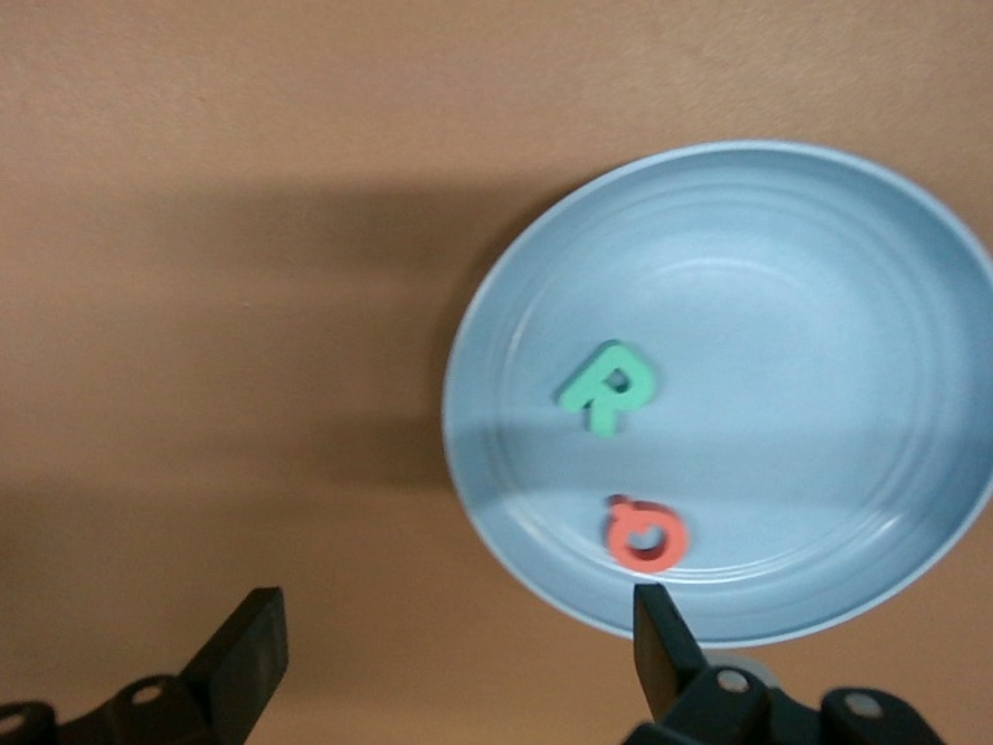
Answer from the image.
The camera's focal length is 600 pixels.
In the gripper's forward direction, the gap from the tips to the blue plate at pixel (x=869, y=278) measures 52 millimetres.
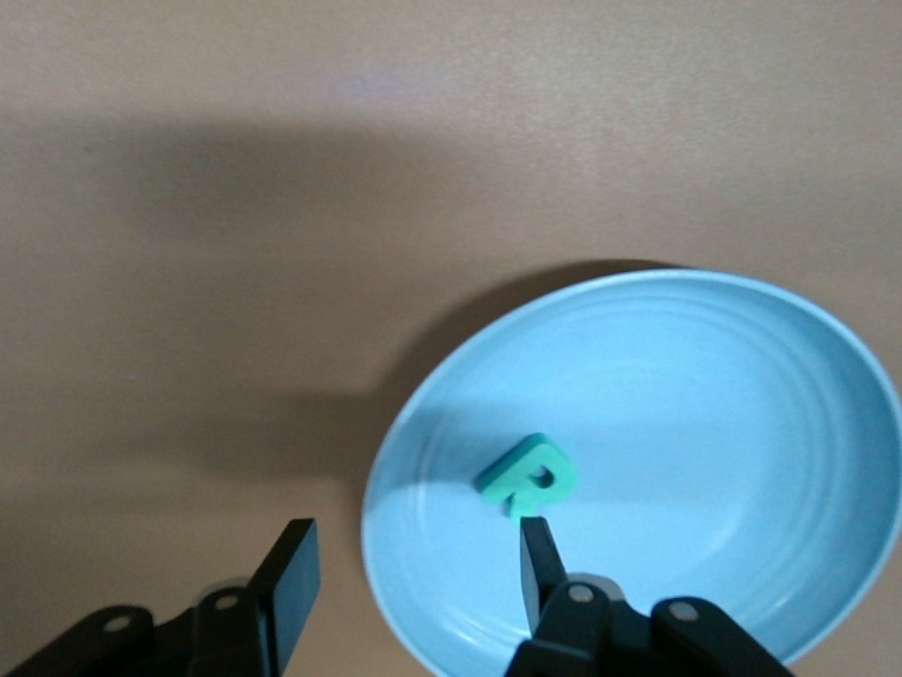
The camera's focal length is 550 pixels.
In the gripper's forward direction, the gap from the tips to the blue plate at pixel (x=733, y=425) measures 43 millimetres.
